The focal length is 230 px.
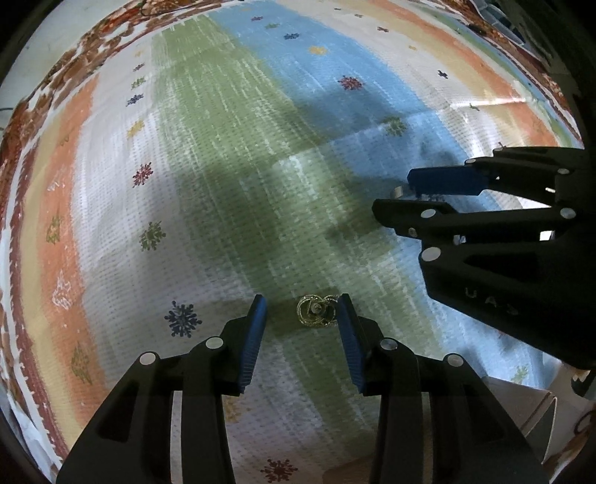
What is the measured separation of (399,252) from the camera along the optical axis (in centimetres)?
13.0

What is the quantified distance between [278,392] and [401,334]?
7.9cm

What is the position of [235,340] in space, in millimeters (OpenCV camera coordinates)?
(-26, 36, 80)

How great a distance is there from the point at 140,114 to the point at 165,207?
124mm

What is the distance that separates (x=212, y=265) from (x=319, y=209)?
71 millimetres

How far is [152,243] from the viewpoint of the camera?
126 mm

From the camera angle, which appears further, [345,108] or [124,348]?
[345,108]

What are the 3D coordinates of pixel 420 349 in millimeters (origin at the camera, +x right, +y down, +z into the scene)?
(72, 63, 116)

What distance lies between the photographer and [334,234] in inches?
5.17

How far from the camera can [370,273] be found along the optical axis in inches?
5.00

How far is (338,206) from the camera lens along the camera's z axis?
0.135 meters

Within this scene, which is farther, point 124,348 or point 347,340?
point 124,348

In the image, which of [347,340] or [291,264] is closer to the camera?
[347,340]

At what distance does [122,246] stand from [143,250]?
0.87 inches

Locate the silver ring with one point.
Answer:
(398, 193)

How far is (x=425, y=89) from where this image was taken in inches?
6.49

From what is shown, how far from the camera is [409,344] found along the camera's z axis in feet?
0.384

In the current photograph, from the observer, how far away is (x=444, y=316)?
0.392 feet
